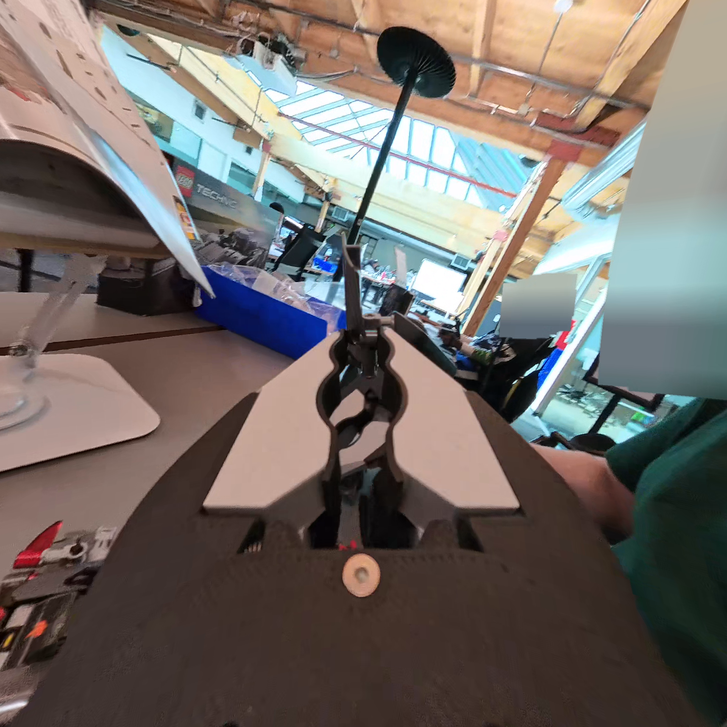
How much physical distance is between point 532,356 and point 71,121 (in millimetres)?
2291

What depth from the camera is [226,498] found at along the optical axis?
0.065m

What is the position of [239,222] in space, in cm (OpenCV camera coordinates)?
(-27.0, -30.7, 66.4)

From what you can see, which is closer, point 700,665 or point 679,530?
point 700,665

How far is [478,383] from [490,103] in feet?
11.513

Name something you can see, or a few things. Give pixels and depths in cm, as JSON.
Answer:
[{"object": "blue bin", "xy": [267, 319], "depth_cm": 59.8}, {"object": "open instruction booklet", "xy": [78, 130], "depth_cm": 18.5}]

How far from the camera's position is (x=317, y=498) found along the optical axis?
70mm

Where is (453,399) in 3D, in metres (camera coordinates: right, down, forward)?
(0.027, 0.011, 0.091)

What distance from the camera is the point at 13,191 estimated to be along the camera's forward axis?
18.0cm

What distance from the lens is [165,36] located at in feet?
13.996

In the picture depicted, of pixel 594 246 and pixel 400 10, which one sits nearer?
pixel 400 10

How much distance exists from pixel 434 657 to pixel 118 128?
47.3 cm

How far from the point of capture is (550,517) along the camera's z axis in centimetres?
6.1

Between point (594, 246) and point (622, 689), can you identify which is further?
point (594, 246)

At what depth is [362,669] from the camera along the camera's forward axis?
0.040 m

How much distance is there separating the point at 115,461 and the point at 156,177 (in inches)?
12.12

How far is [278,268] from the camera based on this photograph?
2450 mm

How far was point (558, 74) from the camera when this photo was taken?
3168mm
